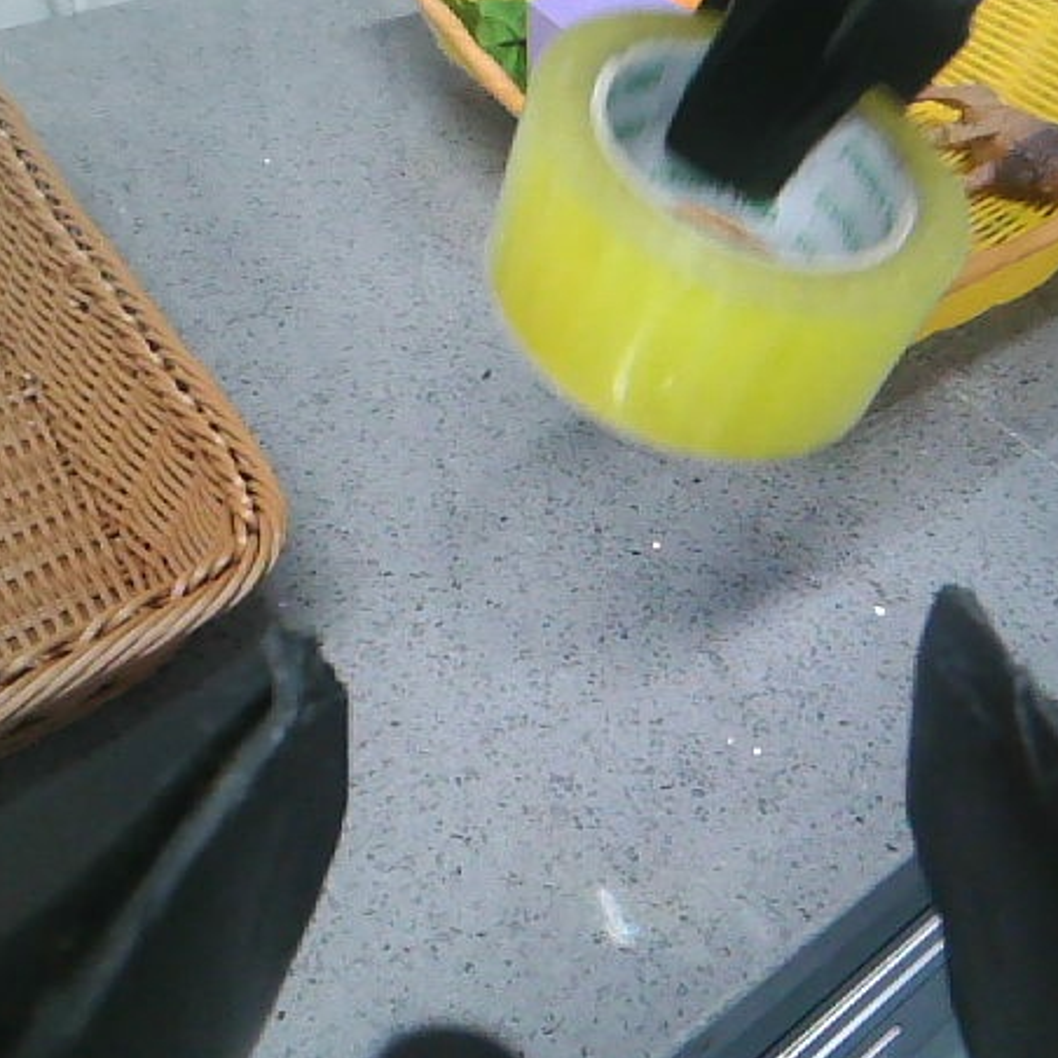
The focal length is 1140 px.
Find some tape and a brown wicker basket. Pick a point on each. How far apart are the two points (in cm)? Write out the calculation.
Tape: at (724, 326), depth ≈ 24.1 cm
Brown wicker basket: at (94, 504), depth ≈ 38.3 cm
Gap across the image ≈ 20.5 cm
Depth gap = 38.3 - 24.1 = 14.2 cm
Distance = sqrt(gap across the image^2 + depth gap^2) = sqrt(20.5^2 + 14.2^2) = 24.9 cm
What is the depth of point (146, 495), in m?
0.367
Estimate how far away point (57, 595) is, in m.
0.358
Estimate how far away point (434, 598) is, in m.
0.384
